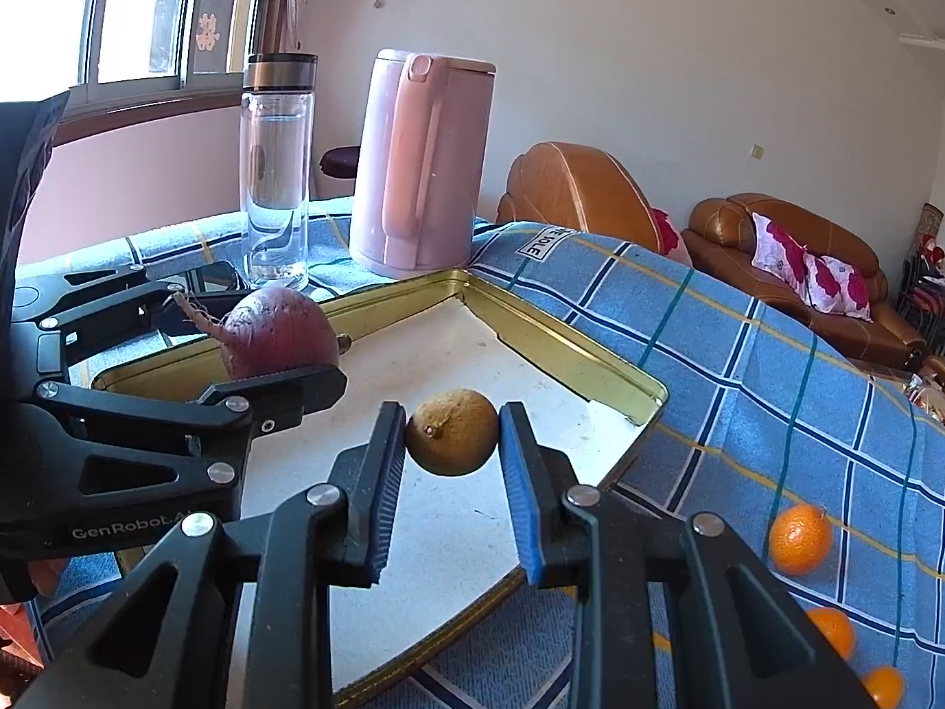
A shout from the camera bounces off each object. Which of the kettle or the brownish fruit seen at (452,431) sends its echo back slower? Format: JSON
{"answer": "the kettle"}
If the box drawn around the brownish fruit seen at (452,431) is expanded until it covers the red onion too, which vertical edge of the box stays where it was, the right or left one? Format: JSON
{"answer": "right"}
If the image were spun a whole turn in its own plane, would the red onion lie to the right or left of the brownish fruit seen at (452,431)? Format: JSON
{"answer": "left"}
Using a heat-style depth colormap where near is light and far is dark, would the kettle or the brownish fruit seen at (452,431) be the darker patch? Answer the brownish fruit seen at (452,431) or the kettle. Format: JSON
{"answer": "the kettle"}
